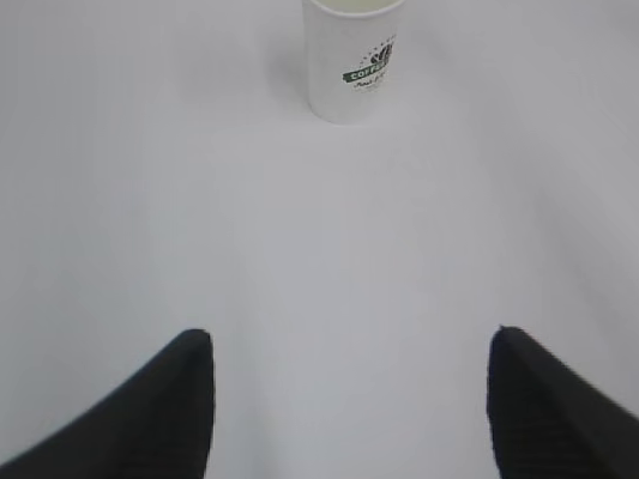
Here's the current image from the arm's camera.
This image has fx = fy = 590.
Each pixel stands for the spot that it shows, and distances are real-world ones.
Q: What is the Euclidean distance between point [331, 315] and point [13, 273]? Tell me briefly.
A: 211 millimetres or so.
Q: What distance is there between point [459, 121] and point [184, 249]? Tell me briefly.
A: Straight line: 253 millimetres.
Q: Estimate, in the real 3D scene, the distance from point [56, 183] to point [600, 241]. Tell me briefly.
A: Around 403 millimetres.
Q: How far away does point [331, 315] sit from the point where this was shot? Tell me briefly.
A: 391 millimetres from the camera.
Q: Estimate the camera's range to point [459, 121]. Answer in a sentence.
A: That's 497 millimetres.
